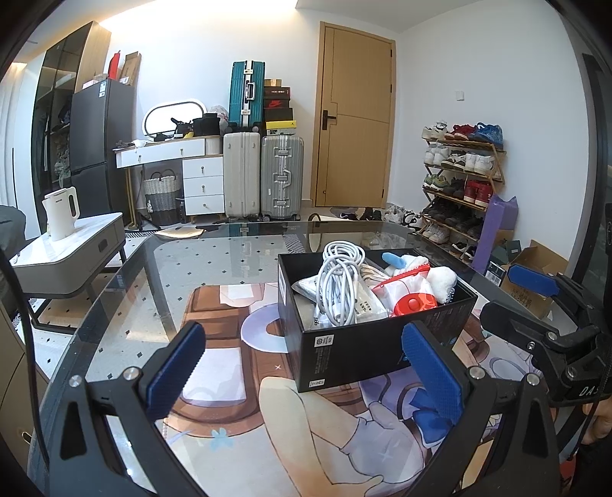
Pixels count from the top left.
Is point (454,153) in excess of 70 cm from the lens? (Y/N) Y
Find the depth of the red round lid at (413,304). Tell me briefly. Close to 19.1 cm.
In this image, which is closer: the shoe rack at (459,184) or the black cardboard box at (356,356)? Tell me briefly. I'd say the black cardboard box.
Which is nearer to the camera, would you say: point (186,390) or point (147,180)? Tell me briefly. Going with point (186,390).
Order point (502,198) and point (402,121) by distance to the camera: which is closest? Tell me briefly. Point (502,198) is closer.
